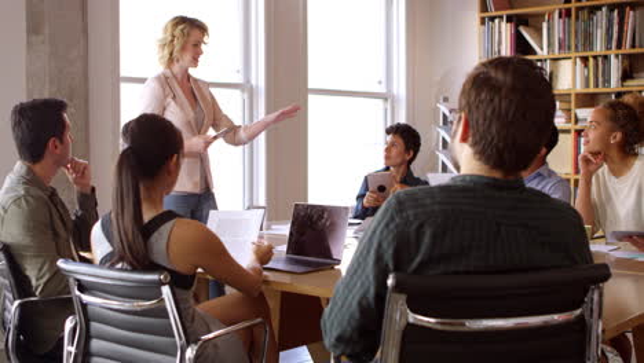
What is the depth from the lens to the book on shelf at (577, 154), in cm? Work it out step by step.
Opposite edges: (579, 130), (576, 173)
Physical size across the line of sight: about 32.5 cm
Size in pixels = sqrt((579 - 576)^2 + (173 - 130)^2) = 43 px
Focal length: about 750 px
Distance = focal length * physical size / size in pixels = 750 * 32.5 / 43 = 566.9 cm
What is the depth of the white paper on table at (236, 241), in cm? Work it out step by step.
Opposite edges: (206, 224), (262, 224)
Physical size across the line of sight: about 18.4 cm
Size in pixels = 262 - 206 = 56 px
Distance = focal length * physical size / size in pixels = 750 * 18.4 / 56 = 246.4 cm
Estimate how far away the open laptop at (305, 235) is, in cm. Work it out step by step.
Opposite edges: (267, 264), (339, 264)
Physical size across the line of sight: about 25.6 cm
Size in pixels = 339 - 267 = 72 px
Distance = focal length * physical size / size in pixels = 750 * 25.6 / 72 = 266.7 cm
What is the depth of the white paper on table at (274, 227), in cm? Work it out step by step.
Opposite edges: (264, 227), (289, 228)
Physical size across the line of sight: about 11.8 cm
Size in pixels = sqrt((289 - 264)^2 + (228 - 227)^2) = 25 px
Distance = focal length * physical size / size in pixels = 750 * 11.8 / 25 = 354.0 cm
